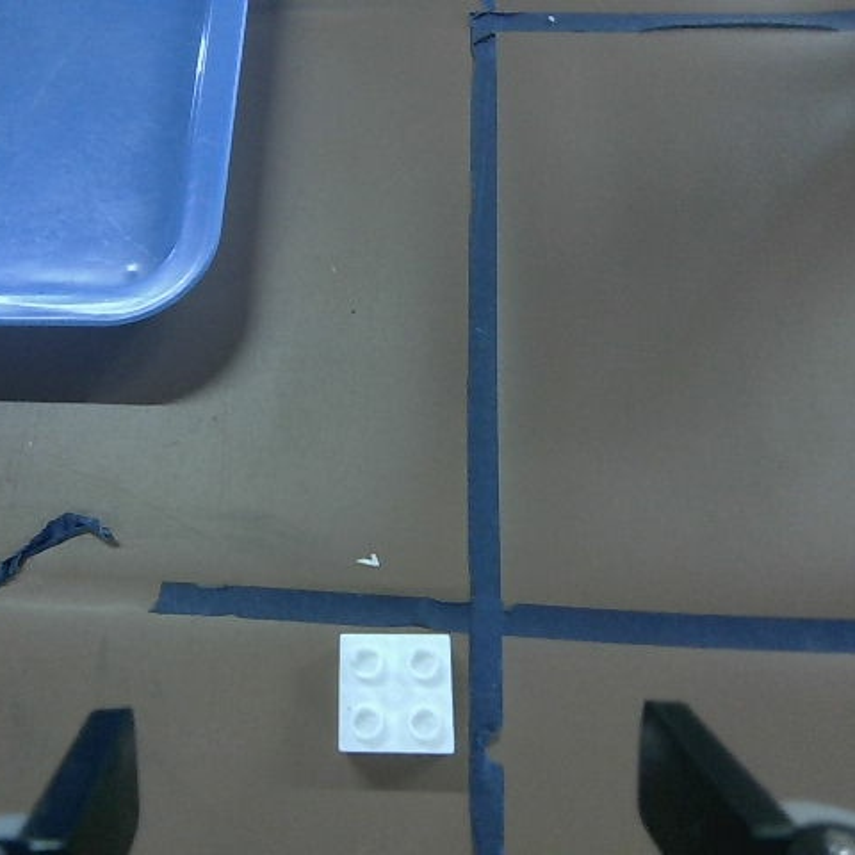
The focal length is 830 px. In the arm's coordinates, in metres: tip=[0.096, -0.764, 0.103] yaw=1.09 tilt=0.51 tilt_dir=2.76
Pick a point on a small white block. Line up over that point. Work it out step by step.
Small white block: pixel (396, 677)
Where the gripper would land: (383, 739)
Error right in the image ≈ 0.004 m
Error up in the image ≈ 0.016 m
Image right, in the arm's axes = (cos(yaw), sin(yaw)) = (cos(1.09), sin(1.09)) = (0.462, 0.887)
Image up, in the arm's axes = (-sin(yaw), cos(yaw)) = (-0.887, 0.462)
Move = error right × image right + error up × image up = 0.004 × (0.462, 0.887) + 0.016 × (-0.887, 0.462) = (-0.012, 0.011) m
Goal = tip + move = (0.096, -0.764) + (-0.012, 0.011) = (0.084, -0.753) m
Distance to move = √((-0.012)² + 0.011²) = 0.016 m
Lined up to begin with (within 0.02 m)? 0.016 < 0.02, so yes
